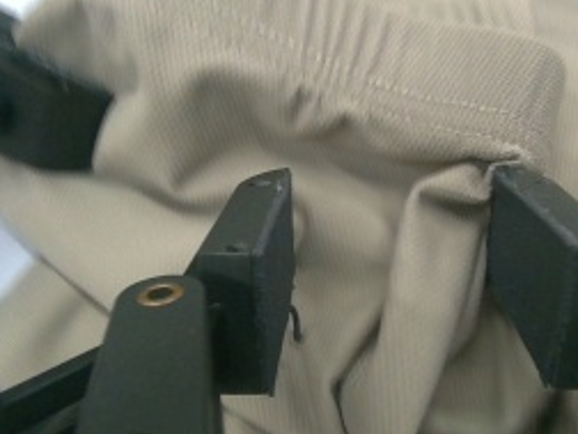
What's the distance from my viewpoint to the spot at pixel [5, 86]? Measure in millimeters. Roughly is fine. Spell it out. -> one hundred twenty-one millimetres
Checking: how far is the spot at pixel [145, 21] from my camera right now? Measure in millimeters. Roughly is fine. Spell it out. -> one hundred nineteen millimetres
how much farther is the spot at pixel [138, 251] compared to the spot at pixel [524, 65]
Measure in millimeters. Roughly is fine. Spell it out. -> twenty-six millimetres
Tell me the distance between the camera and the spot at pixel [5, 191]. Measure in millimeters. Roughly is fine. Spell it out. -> one hundred thirty-nine millimetres
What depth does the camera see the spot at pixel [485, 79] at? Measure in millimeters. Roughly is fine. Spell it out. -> one hundred millimetres
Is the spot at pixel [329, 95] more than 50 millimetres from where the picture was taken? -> yes
